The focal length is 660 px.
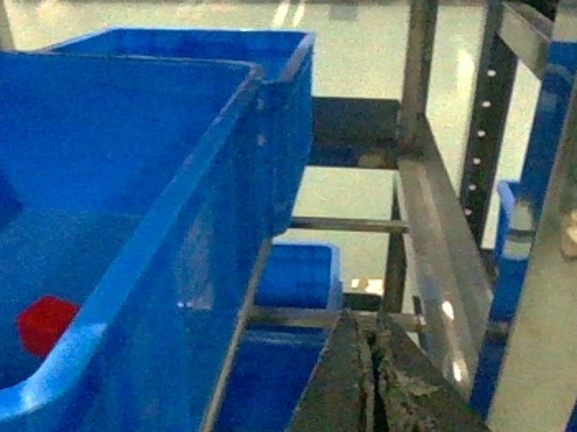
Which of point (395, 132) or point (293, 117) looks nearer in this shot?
point (293, 117)

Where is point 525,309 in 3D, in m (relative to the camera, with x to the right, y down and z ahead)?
(0.095, 0.038, 0.263)

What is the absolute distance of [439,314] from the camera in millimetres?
597

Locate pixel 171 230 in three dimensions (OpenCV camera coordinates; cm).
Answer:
(-5.6, 0.8, 31.3)

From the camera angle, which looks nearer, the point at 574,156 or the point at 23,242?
the point at 574,156

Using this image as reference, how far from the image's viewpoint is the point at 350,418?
0.256 feet

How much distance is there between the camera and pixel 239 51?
91.4cm

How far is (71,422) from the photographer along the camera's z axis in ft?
0.725

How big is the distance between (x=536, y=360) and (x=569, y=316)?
0.089 ft

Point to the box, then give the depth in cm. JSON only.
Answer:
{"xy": [107, 334], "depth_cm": 24.2}

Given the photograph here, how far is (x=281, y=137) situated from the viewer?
24.54 inches

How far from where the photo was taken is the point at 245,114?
1.584 feet

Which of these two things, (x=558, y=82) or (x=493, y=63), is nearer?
(x=558, y=82)

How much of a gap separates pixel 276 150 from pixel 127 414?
364 millimetres

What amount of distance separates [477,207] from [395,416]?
0.972 meters

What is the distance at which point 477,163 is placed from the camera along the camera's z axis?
0.977 meters

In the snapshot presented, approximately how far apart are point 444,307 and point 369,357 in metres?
0.532

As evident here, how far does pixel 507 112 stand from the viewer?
93.9 centimetres
